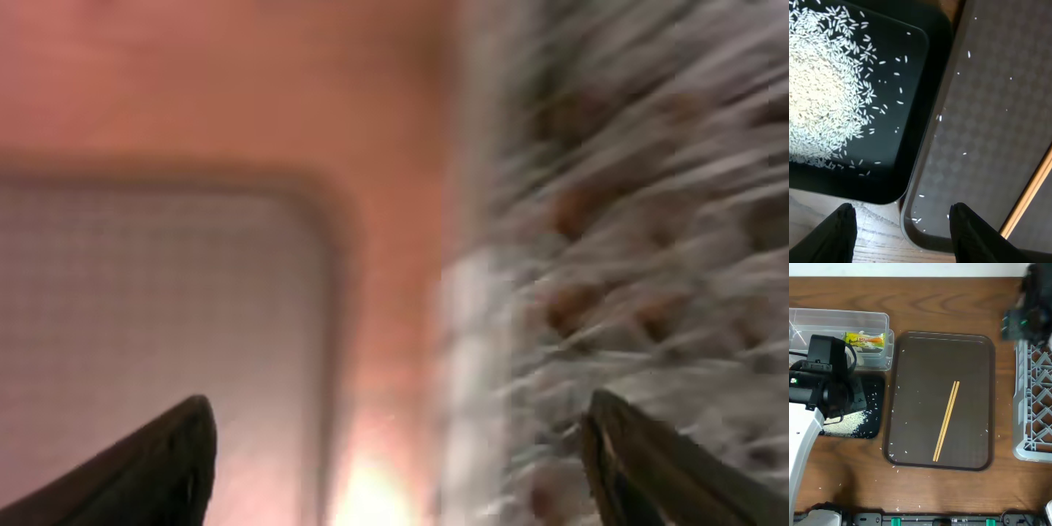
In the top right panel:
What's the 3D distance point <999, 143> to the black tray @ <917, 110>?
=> 11.0 centimeters.
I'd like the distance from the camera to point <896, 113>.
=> 25.1 centimeters.
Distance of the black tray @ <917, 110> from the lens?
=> 25.2 centimeters.
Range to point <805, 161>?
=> 23.7 centimeters.
